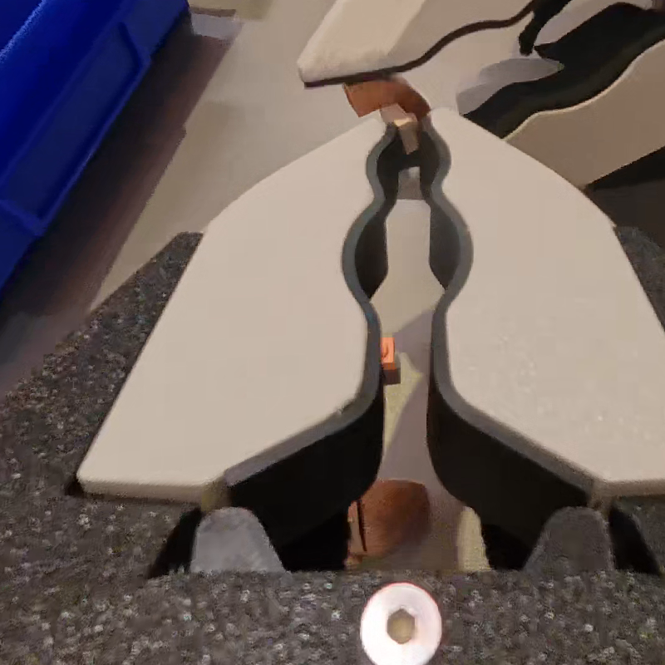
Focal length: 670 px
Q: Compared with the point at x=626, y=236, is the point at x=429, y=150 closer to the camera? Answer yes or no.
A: No
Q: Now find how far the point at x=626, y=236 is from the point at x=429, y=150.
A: Roughly 39 mm
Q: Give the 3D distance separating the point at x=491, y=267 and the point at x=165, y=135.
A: Roughly 213 mm
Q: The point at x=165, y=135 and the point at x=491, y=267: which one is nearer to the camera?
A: The point at x=491, y=267
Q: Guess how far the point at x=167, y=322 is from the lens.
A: Roughly 86 mm
